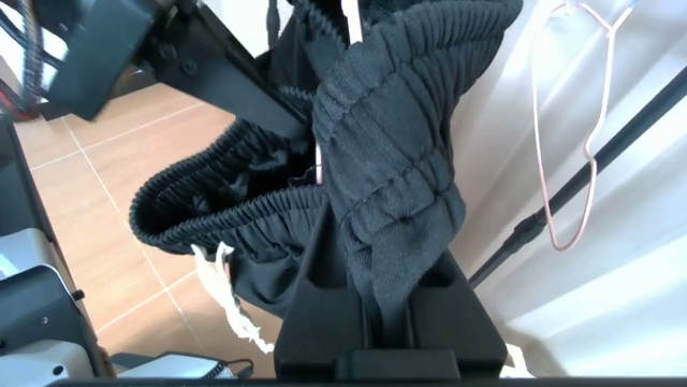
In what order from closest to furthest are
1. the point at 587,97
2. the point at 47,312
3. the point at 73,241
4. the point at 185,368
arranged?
the point at 47,312 → the point at 587,97 → the point at 185,368 → the point at 73,241

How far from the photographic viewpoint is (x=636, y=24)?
21.44 inches

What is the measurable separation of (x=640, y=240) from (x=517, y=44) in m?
0.477

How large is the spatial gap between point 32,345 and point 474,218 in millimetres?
1014

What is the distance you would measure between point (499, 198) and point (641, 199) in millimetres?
318

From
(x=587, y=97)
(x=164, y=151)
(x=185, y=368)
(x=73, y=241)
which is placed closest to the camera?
(x=587, y=97)

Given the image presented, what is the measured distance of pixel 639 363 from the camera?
849 mm

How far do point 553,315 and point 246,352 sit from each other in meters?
0.940

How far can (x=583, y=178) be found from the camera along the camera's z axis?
1.560 ft

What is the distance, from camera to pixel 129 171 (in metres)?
1.439

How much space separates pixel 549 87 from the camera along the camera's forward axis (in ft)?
2.302

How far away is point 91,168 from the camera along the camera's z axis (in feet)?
4.650

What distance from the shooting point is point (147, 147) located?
1528 mm

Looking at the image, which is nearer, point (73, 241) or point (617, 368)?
point (617, 368)

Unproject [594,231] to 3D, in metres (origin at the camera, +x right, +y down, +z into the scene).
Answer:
(0.567, 0.080, 0.775)

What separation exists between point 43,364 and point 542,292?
1082mm

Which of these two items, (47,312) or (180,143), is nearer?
(47,312)

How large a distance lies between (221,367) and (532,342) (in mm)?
952

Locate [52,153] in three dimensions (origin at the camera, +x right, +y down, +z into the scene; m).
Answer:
(-1.229, -0.183, 1.434)

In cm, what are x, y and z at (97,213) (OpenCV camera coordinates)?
(-93.9, 6.5, 130.3)

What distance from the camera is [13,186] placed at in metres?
0.384

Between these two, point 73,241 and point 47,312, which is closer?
point 47,312

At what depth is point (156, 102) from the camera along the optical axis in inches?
66.99
